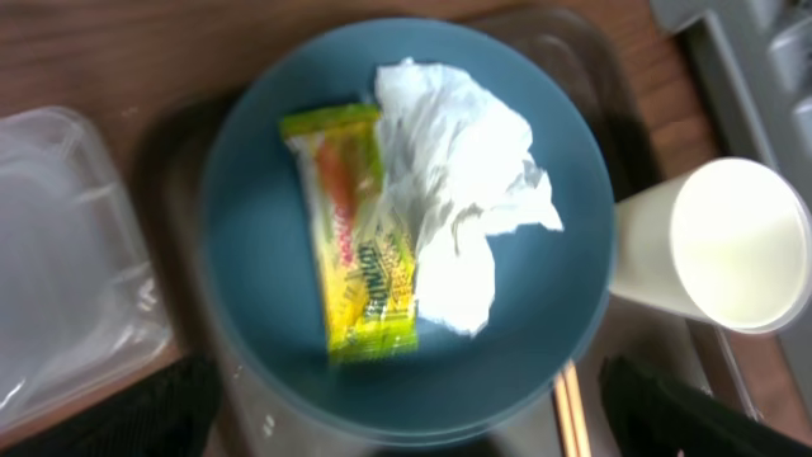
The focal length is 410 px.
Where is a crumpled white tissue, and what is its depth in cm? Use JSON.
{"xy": [463, 191], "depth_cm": 21.4}
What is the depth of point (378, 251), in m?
0.21
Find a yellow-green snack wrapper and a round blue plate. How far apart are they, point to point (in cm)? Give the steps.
Yellow-green snack wrapper: at (355, 241), depth: about 21.5 cm
Round blue plate: at (254, 292), depth: about 20.4 cm
Gap in the image plane: about 5.5 cm
Depth gap = 21.5 - 20.4 = 1.1 cm
Distance = sqrt(gap in the image plane^2 + depth gap^2) = sqrt(5.5^2 + 1.1^2) = 5.6 cm
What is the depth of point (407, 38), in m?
0.21
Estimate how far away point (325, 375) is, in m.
0.20
